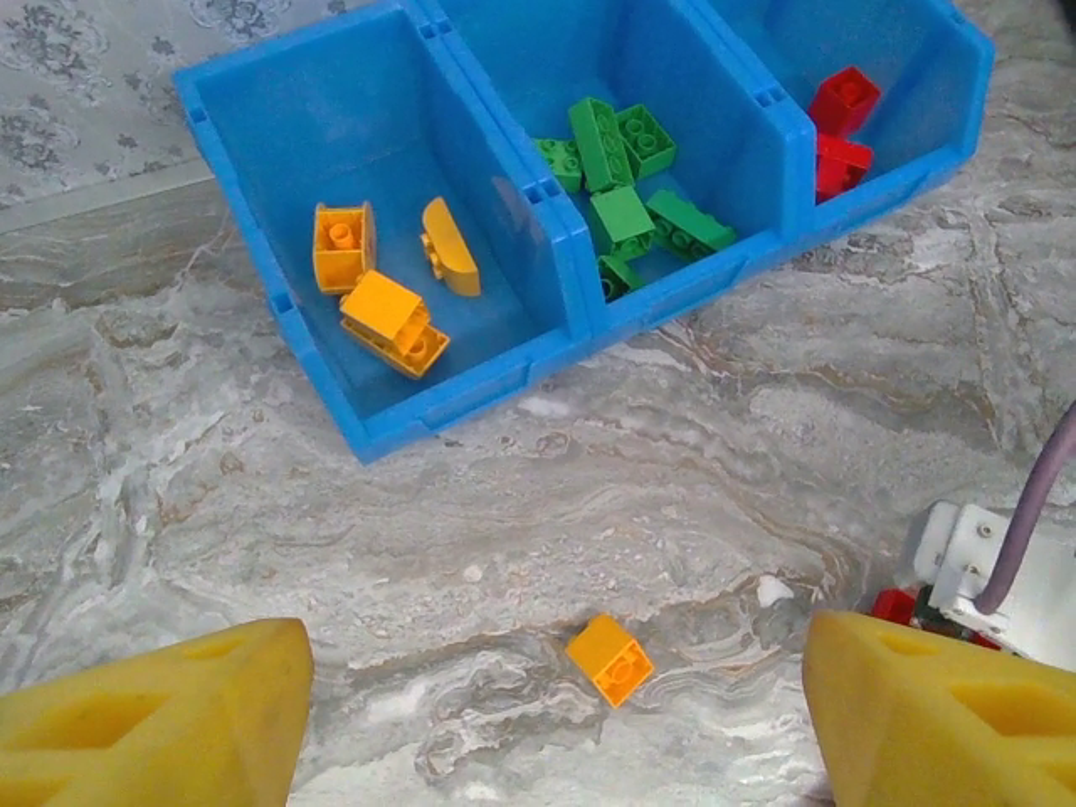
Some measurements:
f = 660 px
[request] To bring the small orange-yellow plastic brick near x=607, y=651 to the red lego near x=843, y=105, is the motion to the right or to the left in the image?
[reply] Right
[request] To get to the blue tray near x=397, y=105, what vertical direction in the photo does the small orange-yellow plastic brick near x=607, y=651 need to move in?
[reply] Up
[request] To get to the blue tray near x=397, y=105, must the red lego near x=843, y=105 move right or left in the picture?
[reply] Left
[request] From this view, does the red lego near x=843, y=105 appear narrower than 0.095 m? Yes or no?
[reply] Yes
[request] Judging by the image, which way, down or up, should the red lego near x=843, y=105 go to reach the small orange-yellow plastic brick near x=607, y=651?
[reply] Down
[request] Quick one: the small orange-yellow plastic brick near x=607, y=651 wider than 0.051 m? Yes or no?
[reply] No
